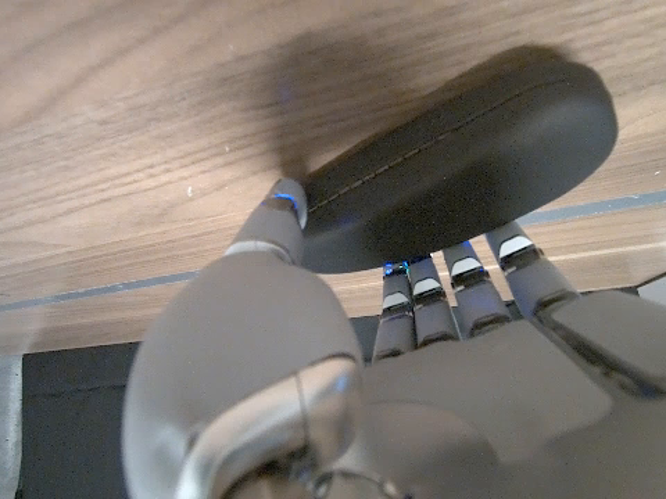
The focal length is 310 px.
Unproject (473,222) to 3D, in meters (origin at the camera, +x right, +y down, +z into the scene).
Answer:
(0.058, -0.010, 0.123)

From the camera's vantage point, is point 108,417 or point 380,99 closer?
point 380,99

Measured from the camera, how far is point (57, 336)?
1.748ft

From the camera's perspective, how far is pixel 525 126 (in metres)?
0.10

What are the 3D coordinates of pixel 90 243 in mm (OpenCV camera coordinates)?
(-159, -3, 218)

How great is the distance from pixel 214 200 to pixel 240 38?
3.62 inches

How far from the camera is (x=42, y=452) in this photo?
760 mm

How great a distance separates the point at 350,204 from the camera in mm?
120

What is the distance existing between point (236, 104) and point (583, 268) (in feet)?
1.17

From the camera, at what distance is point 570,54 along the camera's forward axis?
0.10m

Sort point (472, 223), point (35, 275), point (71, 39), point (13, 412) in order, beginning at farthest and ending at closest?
point (13, 412) > point (35, 275) > point (472, 223) > point (71, 39)

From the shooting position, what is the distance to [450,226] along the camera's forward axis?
0.12 metres

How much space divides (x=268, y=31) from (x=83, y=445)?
0.95 metres

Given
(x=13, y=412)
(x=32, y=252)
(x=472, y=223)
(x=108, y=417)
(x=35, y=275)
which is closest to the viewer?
(x=472, y=223)

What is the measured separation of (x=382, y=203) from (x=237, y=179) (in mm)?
79

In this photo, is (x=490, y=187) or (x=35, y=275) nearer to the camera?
(x=490, y=187)

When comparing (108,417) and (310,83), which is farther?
(108,417)

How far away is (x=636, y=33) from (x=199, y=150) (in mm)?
160

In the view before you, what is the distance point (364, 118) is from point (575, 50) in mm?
72

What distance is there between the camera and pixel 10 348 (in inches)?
24.19

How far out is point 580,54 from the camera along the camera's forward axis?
0.322ft

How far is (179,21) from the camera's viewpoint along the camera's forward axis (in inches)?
3.63

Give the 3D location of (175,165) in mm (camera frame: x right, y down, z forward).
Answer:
(-71, -35, 148)
